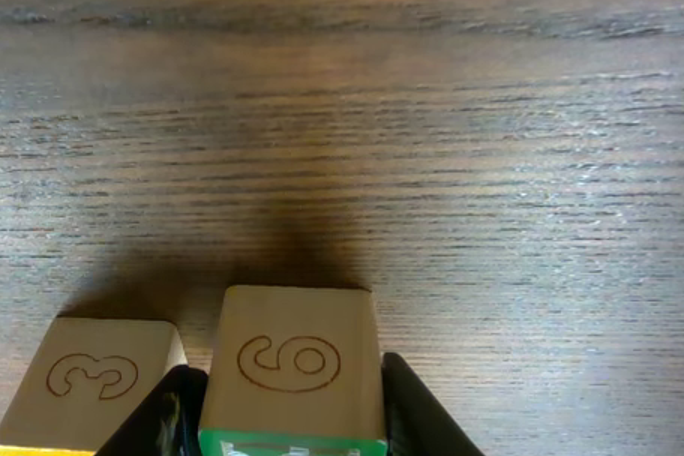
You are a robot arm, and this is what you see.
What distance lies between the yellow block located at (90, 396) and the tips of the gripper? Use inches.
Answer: 1.4 inches.
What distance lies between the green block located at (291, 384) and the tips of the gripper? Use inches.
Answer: 0.8 inches.
